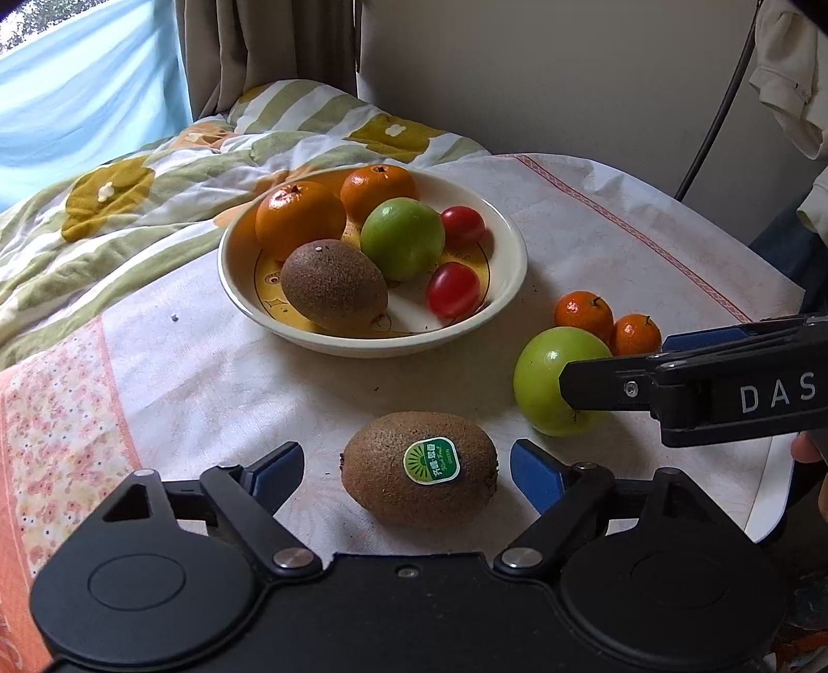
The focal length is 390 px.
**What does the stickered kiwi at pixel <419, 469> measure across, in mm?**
64 mm

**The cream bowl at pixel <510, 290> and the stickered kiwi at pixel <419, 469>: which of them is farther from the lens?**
the cream bowl

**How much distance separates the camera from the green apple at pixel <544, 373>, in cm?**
16.9 cm

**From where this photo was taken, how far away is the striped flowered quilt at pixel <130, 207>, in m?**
0.580 m

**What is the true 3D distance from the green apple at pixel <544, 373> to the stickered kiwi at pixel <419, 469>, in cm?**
7.3 cm

